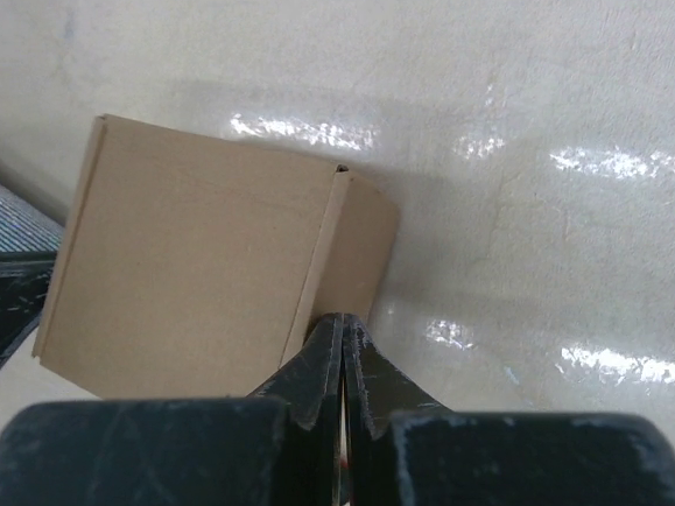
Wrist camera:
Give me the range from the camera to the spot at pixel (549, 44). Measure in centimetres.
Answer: 17.4cm
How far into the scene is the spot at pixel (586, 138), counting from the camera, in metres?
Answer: 0.174m
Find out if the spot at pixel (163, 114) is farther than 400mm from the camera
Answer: Nope
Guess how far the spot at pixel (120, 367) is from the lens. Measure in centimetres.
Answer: 16.2cm
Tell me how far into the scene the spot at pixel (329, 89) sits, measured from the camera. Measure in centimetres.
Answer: 20.6cm
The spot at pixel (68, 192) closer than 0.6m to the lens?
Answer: Yep
